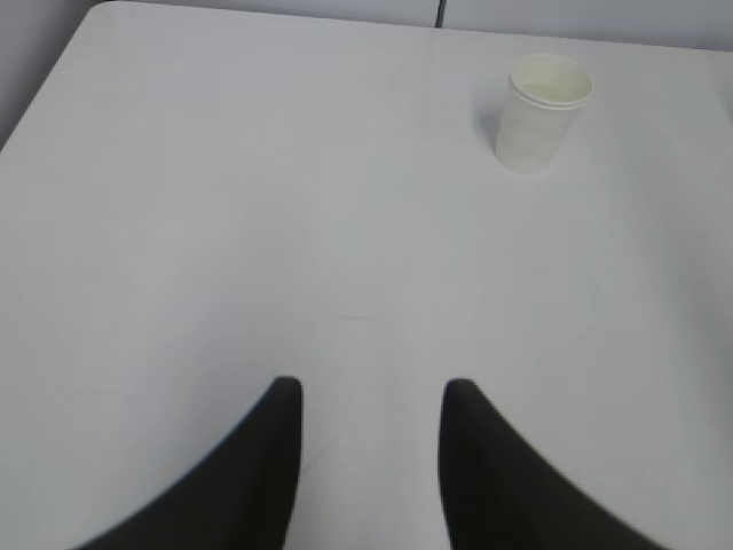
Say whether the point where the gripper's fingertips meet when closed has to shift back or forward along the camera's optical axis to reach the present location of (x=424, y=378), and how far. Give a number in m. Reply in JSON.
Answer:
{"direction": "forward", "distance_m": 0.263}

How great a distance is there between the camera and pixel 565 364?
1.306ft

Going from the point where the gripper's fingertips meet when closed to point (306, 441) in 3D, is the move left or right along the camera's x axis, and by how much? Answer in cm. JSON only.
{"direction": "left", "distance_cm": 4.0}

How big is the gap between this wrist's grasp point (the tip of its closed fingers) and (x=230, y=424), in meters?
0.26

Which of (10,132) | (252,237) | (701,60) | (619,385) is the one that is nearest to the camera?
(619,385)

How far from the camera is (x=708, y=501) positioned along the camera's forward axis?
1.134 ft

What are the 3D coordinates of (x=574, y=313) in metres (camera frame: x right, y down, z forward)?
(0.157, 0.043, 0.427)

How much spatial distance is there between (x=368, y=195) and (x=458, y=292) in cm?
12.2

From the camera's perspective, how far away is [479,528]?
8.9 centimetres

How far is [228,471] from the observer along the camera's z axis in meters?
0.08

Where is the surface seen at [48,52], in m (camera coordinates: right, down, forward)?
(-0.348, -0.223, 0.622)

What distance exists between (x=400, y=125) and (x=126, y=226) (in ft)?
0.88

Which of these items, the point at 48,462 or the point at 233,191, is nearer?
the point at 48,462

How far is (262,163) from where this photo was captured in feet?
1.66

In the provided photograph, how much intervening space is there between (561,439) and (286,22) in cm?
53.4

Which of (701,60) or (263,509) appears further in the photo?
(701,60)

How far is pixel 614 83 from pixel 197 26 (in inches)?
18.42

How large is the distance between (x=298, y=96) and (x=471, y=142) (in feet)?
0.59

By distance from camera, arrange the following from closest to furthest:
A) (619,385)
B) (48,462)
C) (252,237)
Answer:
(48,462), (619,385), (252,237)

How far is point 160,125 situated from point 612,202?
41.8 cm

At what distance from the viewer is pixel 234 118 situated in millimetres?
543

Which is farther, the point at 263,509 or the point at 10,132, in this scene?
the point at 10,132

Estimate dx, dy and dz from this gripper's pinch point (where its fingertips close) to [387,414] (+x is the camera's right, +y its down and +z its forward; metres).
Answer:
(0.011, 0.071, 0.246)

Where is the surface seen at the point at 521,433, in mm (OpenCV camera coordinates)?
(100, 114, 364)

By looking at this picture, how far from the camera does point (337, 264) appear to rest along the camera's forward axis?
0.44m

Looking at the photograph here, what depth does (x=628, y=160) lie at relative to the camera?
21.47 inches

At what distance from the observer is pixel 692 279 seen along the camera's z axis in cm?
45.6
